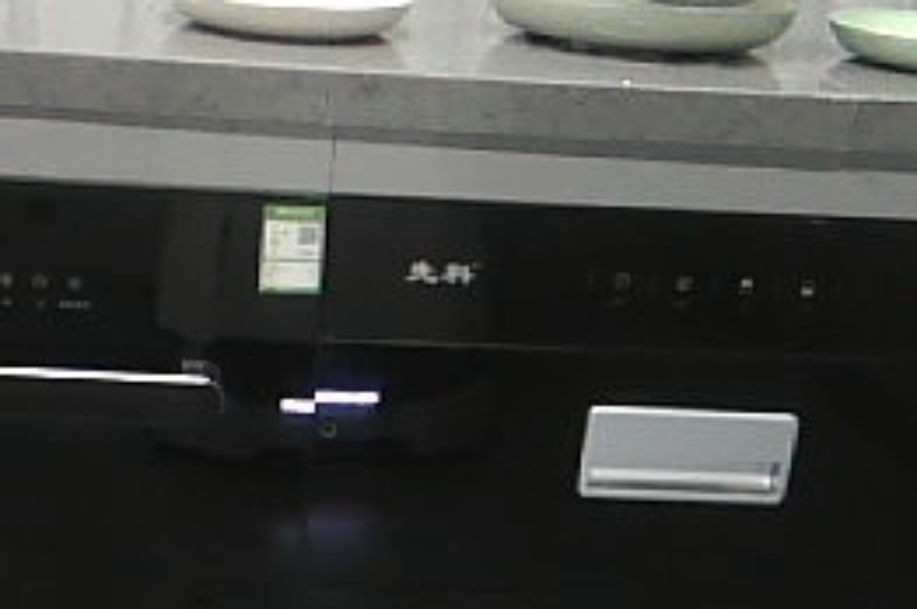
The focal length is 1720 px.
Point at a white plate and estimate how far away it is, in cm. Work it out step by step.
Position in the image: (323, 12)
Opposite edges: (173, 3), (411, 3)
Size in the image = 411 − 173 = 238 px
True size ≈ 18.0 cm
Distance from the camera = focal length × true size ÷ size in the image = 1720 × 18.0 ÷ 238 = 130.1 cm
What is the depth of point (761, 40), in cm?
132.8
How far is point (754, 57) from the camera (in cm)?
136.5
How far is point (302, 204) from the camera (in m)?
1.234
